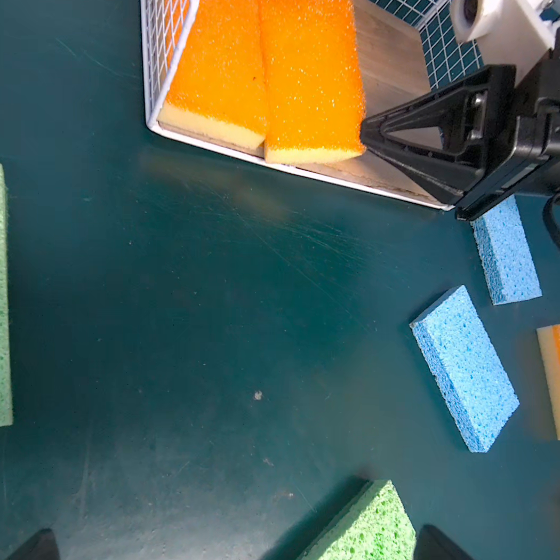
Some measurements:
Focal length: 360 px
In the camera's view, which way would the orange sponge located at <308, 31> need to slide to line up with the blue sponge located at <450, 334>: right or left?
right

Printed on a clear overhead transparency and flipped over, which side of the blue sponge located at <450, 334> would the orange sponge located at <308, 31> show up on, left or right?
right

